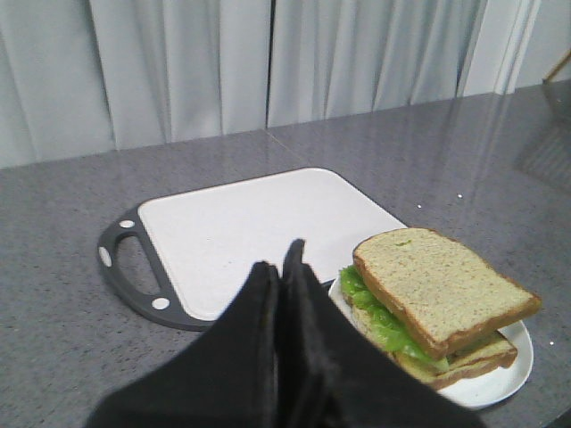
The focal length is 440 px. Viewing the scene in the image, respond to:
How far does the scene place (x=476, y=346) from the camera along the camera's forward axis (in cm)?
37.9

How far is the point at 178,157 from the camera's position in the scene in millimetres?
715

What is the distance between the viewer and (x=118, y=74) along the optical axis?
660 millimetres

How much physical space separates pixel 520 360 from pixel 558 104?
91.9cm

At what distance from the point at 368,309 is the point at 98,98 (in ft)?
1.68

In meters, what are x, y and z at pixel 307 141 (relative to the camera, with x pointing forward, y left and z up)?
(0.804, -0.039, 0.097)

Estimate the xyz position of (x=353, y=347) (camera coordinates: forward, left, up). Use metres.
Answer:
(0.078, -0.012, -0.027)

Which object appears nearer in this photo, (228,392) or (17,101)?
(228,392)

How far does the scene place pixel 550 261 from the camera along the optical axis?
52.9 cm

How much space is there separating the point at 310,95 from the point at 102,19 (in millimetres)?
401

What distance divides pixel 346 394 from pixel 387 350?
0.33 m

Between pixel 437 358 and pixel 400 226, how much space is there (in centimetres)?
25.0

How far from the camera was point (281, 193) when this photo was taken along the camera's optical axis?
0.62 meters

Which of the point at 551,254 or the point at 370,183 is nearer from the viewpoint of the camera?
the point at 551,254

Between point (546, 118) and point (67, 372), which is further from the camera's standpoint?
point (546, 118)

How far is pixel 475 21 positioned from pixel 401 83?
0.23m

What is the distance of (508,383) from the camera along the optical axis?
365 mm

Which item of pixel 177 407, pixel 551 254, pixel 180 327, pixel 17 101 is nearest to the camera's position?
pixel 177 407

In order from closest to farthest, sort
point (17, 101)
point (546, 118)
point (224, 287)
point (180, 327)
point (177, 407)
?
point (177, 407) → point (180, 327) → point (224, 287) → point (17, 101) → point (546, 118)

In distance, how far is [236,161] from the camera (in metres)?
0.71

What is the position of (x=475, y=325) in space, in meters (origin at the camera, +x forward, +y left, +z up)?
(0.344, -0.147, -0.102)

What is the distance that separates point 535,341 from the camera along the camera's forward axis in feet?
1.37

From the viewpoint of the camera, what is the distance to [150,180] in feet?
2.11
